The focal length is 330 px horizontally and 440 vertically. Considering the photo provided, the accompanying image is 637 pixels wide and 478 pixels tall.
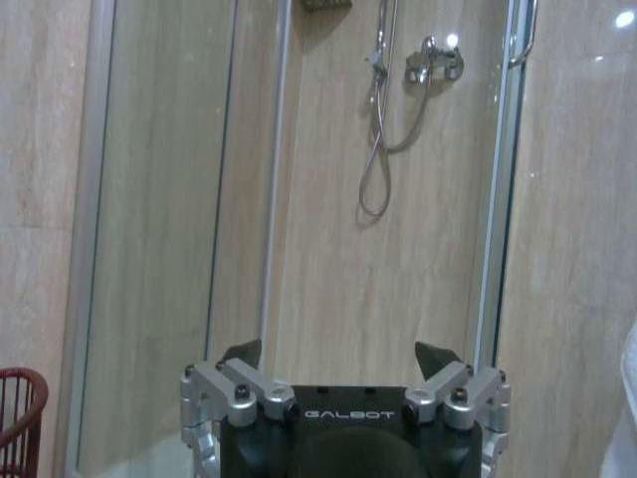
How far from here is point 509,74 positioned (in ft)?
2.32

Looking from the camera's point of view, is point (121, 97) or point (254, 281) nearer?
point (121, 97)

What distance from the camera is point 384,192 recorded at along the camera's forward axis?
1.20 m

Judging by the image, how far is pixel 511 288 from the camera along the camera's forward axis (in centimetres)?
101.5

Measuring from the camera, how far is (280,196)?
51.33 inches

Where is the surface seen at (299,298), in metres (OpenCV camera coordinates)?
(-0.101, 0.170, 1.316)

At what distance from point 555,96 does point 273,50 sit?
0.97 meters

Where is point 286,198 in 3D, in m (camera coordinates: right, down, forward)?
(-0.157, -0.139, 1.338)

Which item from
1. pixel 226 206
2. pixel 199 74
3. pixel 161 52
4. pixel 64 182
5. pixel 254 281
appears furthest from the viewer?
pixel 254 281

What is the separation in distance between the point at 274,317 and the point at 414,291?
1.877 ft

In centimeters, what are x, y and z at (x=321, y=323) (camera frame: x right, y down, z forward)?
(-0.7, 23.9, 127.3)

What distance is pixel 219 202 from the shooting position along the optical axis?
3.356 ft

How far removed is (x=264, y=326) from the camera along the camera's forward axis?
1277mm

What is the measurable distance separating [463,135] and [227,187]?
0.81 m

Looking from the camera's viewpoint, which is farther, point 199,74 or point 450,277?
point 450,277

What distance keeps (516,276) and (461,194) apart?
0.856 ft

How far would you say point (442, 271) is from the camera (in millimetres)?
1106

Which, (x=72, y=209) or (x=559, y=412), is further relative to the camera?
(x=559, y=412)

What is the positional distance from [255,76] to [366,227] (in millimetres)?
576

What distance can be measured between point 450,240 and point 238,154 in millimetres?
757

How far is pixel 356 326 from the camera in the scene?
3.992 ft

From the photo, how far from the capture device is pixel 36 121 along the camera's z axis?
59.3cm

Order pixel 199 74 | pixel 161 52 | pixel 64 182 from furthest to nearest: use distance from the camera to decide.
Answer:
1. pixel 199 74
2. pixel 161 52
3. pixel 64 182
